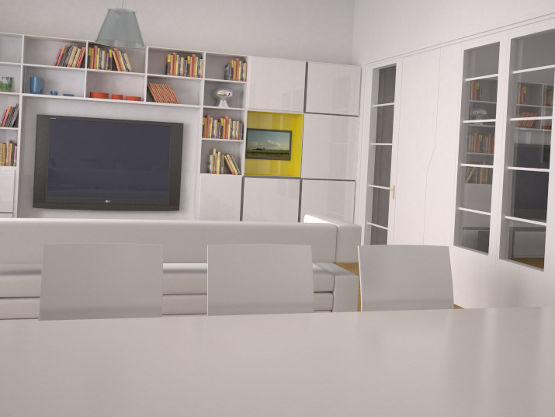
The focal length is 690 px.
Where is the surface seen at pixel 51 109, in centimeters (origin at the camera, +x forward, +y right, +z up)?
(810, -261, 115)

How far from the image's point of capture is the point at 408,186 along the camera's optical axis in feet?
24.2

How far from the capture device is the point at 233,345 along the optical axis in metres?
2.24

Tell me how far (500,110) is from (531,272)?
1.39 meters

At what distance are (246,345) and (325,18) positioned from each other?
24.0ft

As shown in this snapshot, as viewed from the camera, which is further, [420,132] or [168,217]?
[168,217]

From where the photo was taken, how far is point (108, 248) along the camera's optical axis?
2.94 metres

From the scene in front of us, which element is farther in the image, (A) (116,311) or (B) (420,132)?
(B) (420,132)

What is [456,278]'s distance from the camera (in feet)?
20.9

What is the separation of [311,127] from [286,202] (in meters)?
0.99

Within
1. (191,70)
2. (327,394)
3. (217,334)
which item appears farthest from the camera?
(191,70)

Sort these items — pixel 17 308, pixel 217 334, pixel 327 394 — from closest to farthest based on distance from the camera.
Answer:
pixel 327 394 → pixel 217 334 → pixel 17 308

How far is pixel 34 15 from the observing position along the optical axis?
26.3 ft

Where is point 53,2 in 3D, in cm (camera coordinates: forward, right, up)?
(807, -261, 240)

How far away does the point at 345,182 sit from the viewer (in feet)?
28.9

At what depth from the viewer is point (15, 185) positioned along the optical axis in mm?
7823

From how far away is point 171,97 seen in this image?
8213mm

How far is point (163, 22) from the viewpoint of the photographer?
331 inches

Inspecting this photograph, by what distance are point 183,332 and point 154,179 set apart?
618cm

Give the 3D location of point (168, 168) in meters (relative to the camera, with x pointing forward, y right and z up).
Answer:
(8.43, -1.32, 0.48)

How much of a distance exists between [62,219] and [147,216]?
416cm

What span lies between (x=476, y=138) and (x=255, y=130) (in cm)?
335

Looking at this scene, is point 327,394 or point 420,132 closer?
point 327,394
